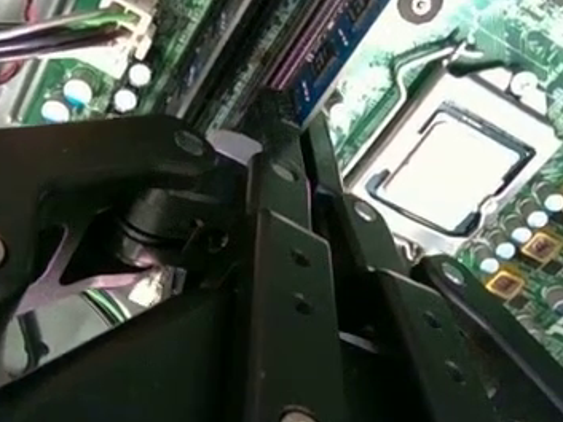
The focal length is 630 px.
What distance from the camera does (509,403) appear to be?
10.9 centimetres

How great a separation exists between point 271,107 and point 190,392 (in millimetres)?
98

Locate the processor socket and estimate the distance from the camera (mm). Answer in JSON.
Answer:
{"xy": [448, 161], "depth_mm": 192}

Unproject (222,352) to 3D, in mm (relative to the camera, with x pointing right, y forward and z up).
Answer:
(-8, 81, -18)

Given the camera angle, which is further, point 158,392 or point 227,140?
point 227,140

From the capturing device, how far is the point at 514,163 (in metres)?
0.19

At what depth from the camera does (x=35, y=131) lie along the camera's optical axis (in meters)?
0.10

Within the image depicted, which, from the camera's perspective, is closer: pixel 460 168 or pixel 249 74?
pixel 249 74

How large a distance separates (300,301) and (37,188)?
0.04 metres

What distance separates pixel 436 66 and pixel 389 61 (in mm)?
13

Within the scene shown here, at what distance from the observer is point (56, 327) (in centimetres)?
24.8

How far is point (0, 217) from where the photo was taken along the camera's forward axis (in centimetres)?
7.8

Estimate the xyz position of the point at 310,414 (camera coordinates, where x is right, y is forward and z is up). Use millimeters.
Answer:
(3, 71, -22)

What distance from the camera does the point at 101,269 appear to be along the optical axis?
115 mm

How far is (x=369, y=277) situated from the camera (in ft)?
0.36

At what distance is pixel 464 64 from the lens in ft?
0.58

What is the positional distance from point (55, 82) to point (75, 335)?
0.382ft
